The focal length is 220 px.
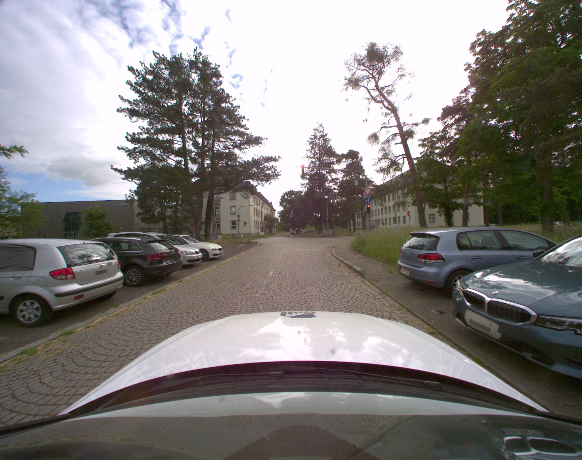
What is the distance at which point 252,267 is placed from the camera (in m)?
9.23

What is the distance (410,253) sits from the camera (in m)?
5.20

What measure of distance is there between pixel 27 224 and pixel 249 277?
142ft

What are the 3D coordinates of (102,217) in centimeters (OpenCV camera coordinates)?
(-3648, -215, 4134)

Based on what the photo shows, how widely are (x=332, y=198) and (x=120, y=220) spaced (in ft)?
168

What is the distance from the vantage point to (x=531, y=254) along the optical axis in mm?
3624

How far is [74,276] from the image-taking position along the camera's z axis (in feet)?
13.3

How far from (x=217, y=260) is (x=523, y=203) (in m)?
24.1

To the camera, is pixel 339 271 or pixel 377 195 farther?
pixel 377 195

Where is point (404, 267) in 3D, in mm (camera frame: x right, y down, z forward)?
(2712, 946, 5399)

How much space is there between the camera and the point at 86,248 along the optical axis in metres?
5.18

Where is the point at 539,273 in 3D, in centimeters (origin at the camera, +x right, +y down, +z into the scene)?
(301, 54, 268)

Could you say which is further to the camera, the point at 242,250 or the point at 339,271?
the point at 242,250

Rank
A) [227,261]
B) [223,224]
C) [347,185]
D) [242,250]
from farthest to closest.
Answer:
[223,224] > [347,185] > [242,250] > [227,261]

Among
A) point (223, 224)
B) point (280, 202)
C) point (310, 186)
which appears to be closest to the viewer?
point (310, 186)

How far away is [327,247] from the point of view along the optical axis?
18094 mm

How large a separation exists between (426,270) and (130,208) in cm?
6491

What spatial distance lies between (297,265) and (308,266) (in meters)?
0.49

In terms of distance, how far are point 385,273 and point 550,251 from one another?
3.88 metres

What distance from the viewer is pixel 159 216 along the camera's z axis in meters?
44.8

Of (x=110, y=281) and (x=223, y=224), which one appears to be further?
(x=223, y=224)

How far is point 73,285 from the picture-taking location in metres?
4.00

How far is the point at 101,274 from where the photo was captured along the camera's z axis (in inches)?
182
